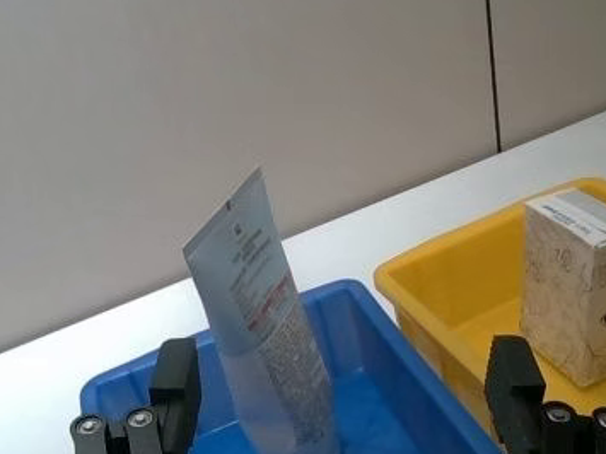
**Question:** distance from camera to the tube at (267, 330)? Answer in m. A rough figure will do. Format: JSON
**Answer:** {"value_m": 0.29}

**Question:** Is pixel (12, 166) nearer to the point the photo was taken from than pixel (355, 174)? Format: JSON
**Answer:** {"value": true}

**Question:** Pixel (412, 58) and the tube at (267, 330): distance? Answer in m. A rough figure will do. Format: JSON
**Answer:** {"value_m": 0.36}

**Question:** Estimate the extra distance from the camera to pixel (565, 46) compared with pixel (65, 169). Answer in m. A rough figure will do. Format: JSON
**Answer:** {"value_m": 0.15}

